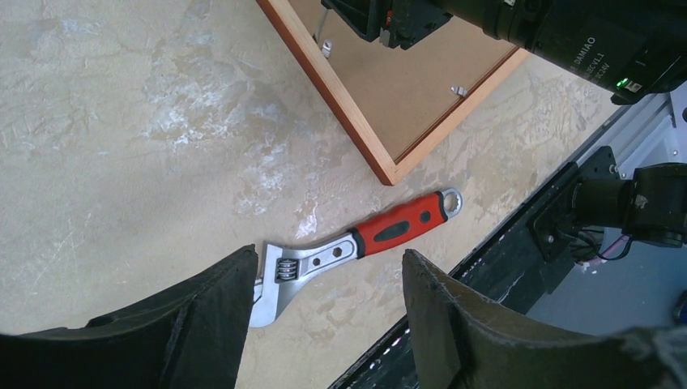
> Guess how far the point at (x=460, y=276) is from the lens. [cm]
39.7 cm
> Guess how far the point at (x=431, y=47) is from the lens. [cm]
34.3 cm
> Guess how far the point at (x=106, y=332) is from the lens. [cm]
6.1 cm
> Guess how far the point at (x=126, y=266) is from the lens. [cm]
24.6 cm
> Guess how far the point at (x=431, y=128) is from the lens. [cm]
34.6 cm
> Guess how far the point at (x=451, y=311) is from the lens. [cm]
8.4 cm
